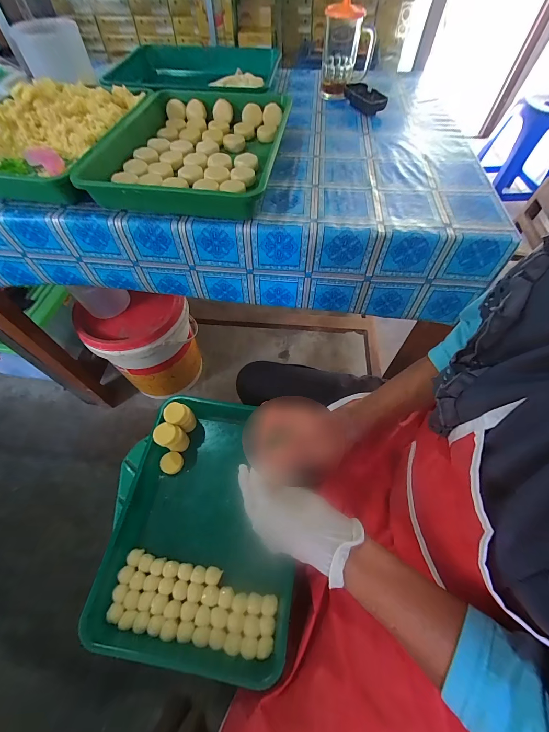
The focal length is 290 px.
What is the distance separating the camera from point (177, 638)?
15.59 inches

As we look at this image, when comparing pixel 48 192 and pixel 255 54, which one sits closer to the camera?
pixel 48 192

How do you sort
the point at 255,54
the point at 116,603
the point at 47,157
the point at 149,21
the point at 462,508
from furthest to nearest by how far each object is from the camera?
the point at 149,21, the point at 255,54, the point at 47,157, the point at 116,603, the point at 462,508

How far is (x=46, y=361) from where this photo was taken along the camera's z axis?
0.782m

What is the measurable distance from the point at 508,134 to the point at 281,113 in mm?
1505

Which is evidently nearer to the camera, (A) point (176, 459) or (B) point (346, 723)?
(B) point (346, 723)

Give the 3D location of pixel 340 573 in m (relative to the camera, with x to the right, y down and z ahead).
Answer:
(0.063, 0.196, 0.275)

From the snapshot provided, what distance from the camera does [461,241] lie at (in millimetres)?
399

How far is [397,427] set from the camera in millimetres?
431

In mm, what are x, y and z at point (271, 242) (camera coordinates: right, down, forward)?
(-4, -180, 426)

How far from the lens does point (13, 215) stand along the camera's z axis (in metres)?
0.434

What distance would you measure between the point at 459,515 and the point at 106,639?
464 mm

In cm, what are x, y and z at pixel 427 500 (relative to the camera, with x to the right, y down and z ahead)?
(17.9, 15.7, 34.0)

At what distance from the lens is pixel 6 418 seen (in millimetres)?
1116

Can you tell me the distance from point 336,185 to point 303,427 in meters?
0.388

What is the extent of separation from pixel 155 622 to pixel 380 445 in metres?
0.405

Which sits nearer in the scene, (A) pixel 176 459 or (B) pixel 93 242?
(B) pixel 93 242

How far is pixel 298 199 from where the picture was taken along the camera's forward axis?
0.448 metres

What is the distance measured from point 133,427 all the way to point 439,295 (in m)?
0.981

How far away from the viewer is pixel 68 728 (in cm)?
54.0

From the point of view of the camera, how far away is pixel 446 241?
0.402m

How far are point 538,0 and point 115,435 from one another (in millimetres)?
2566

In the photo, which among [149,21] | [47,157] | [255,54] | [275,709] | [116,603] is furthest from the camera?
[149,21]
